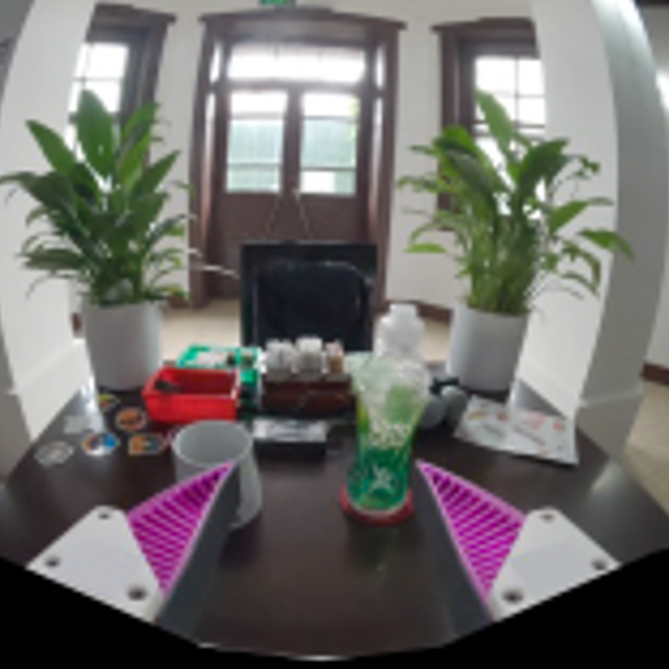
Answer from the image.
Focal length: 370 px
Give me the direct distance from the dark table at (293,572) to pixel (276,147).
Around 372.2 cm.

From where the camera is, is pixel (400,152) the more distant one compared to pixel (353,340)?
Yep.

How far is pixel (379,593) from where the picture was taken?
Around 28.3 cm.

